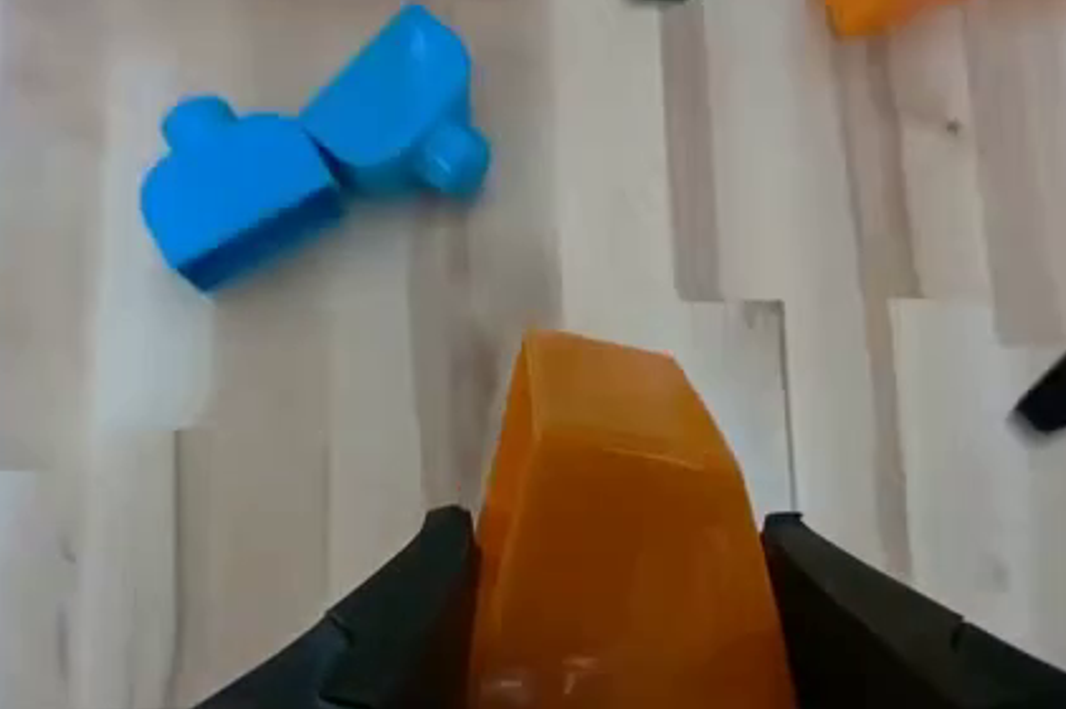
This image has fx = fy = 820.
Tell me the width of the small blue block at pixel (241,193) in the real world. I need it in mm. approximately 62 mm
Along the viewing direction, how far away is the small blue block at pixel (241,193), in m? approximately 0.284 m
